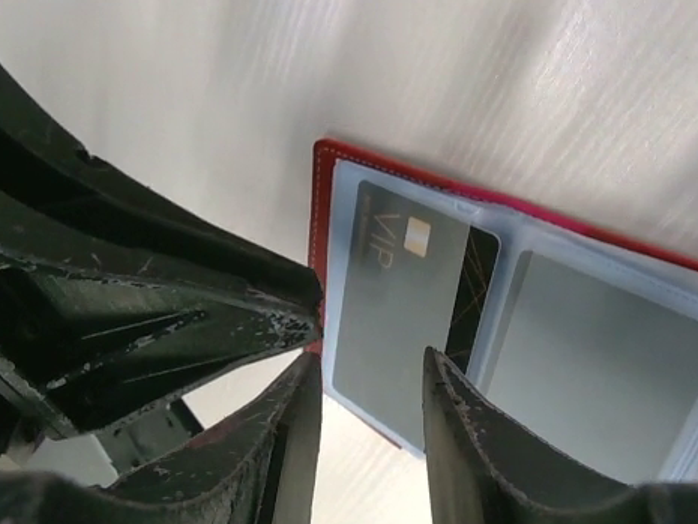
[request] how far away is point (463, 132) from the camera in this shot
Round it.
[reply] 0.17 m.
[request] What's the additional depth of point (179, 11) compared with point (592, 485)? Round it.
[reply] 0.19 m.
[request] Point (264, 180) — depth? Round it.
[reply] 0.24 m.
